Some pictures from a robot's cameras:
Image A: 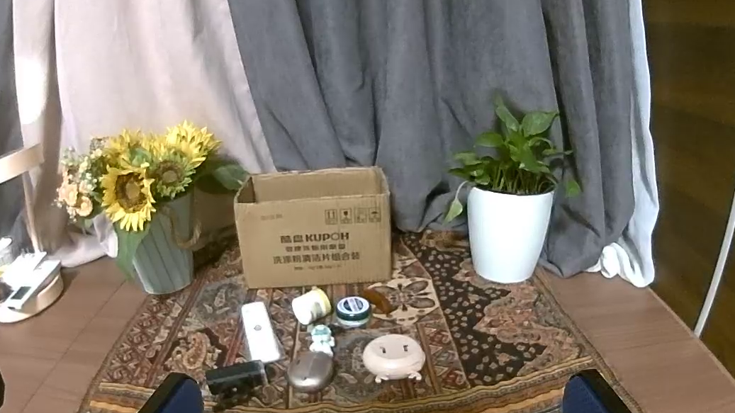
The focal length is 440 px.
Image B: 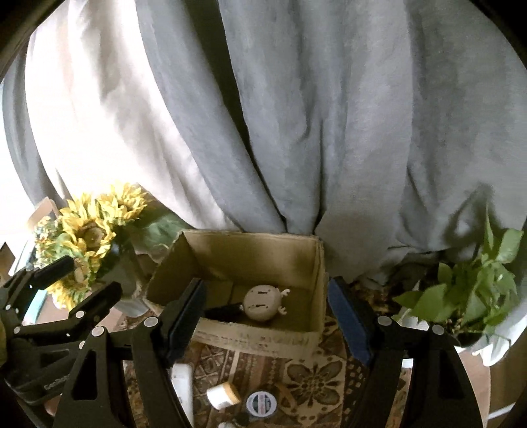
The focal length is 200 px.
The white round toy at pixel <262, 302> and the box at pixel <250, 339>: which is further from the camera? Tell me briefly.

That's the white round toy.

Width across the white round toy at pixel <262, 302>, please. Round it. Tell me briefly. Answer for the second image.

7 cm, roughly.

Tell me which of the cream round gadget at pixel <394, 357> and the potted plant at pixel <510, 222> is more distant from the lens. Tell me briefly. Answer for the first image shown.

The potted plant is more distant.

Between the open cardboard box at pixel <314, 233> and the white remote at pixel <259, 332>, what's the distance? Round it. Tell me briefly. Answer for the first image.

About 17 cm.

